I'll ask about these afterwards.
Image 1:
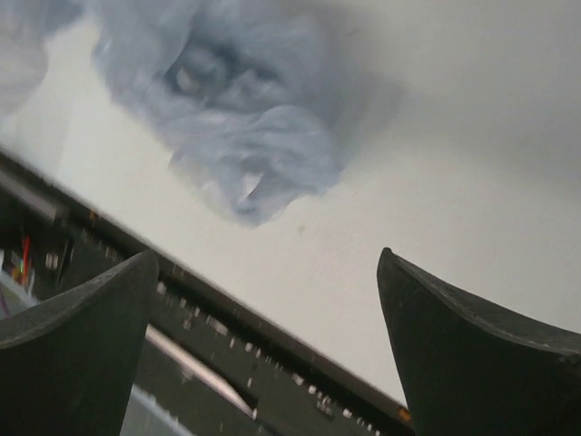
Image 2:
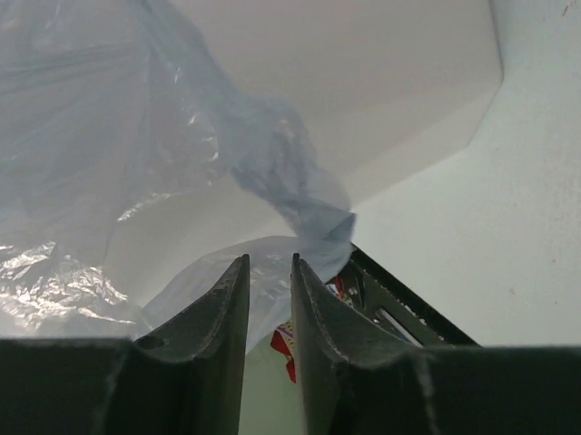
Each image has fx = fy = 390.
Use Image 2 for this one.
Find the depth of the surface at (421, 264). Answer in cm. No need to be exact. 42 centimetres
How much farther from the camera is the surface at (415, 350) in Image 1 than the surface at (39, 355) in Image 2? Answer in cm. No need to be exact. 8 centimetres
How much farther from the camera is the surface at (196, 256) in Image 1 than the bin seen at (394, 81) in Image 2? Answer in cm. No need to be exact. 17 centimetres
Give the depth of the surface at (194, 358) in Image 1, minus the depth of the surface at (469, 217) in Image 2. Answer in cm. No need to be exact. 6 centimetres
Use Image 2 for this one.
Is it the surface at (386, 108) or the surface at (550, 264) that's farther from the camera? the surface at (550, 264)
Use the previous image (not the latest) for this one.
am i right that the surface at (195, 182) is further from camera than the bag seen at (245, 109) yes
